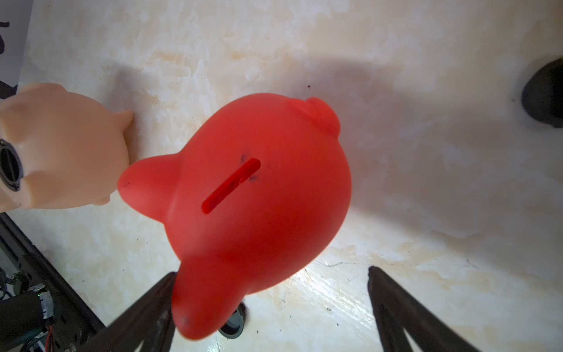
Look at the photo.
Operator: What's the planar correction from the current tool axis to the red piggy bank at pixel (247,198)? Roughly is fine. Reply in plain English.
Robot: To line the gripper up with the red piggy bank, it should move 1 cm left and 4 cm up.
